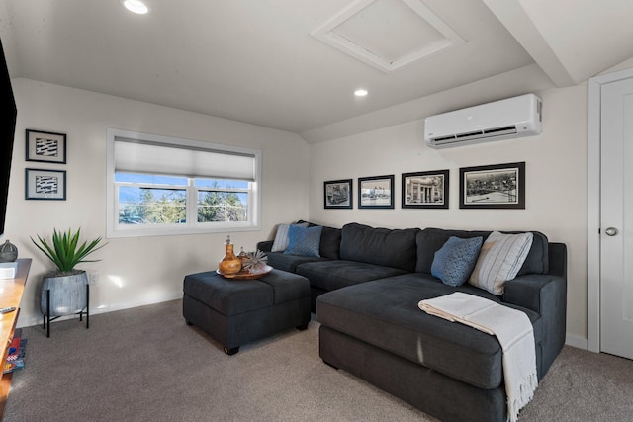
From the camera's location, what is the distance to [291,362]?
2379mm

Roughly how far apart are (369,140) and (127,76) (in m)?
2.86

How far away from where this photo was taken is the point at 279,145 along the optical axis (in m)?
4.98

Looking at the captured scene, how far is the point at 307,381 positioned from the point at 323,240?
91.9 inches

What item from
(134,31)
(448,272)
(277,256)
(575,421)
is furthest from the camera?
(277,256)

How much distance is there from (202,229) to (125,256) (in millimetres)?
913

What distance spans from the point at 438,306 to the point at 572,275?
5.37 ft

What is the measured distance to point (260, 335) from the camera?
2625 mm

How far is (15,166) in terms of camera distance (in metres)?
3.04

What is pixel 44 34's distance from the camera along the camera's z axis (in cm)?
228

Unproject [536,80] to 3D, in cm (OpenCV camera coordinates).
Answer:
(187, -111, 276)

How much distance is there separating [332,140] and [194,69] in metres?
2.51

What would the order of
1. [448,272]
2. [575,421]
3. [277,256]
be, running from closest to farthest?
[575,421] → [448,272] → [277,256]

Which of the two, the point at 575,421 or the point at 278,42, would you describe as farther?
the point at 278,42

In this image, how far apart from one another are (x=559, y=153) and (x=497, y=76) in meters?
0.85

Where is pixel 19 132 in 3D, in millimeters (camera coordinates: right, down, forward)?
(-2776, -730, 3039)

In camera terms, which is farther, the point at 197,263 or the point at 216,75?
the point at 197,263

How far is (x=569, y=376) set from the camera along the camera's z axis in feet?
7.14

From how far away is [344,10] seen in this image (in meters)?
1.98

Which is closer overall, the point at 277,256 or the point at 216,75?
the point at 216,75

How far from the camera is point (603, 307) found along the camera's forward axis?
2533mm

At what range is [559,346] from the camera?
7.91 feet

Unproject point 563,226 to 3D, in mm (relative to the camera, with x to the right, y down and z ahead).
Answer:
(2079, 133, 2740)
